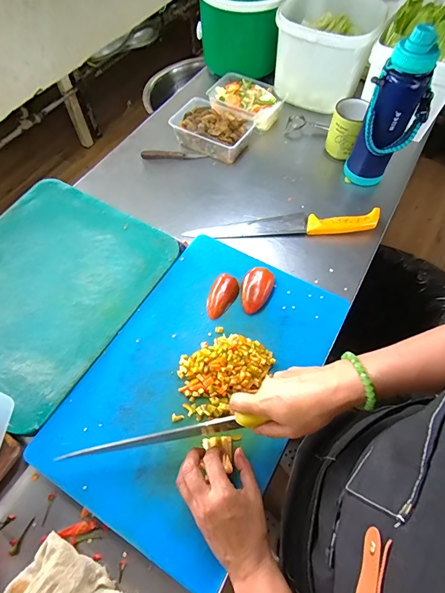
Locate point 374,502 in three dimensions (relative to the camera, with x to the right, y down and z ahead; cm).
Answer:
(11.6, 15.7, 26.2)

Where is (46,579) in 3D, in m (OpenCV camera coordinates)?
(-0.197, 0.318, 0.386)

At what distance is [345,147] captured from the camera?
2.391ft

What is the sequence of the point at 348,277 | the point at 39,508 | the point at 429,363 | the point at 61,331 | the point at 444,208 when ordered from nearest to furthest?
the point at 429,363 → the point at 39,508 → the point at 61,331 → the point at 348,277 → the point at 444,208

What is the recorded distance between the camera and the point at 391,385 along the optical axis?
33.3 centimetres

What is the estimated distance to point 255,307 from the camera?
1.839 feet

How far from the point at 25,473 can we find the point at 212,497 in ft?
0.902

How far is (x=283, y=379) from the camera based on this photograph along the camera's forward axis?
0.394 metres

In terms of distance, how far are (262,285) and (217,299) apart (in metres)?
0.077

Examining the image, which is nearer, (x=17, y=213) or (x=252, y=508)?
(x=252, y=508)

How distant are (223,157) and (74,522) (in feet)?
2.296

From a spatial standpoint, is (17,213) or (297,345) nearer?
(297,345)

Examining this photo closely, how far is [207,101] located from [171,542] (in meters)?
0.840

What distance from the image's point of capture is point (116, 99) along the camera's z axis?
2.127m

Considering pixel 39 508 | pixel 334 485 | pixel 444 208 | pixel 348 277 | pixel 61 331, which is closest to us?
pixel 334 485

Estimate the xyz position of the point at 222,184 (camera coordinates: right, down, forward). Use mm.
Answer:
(-1, -242, 737)

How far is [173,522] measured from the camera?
429 millimetres

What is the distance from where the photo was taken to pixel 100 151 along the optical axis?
2.099 metres

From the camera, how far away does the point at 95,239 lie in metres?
0.628

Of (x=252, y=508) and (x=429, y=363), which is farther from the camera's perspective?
(x=252, y=508)

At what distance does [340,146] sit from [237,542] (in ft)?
2.389

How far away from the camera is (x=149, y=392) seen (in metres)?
0.505

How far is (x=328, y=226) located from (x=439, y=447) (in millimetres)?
501
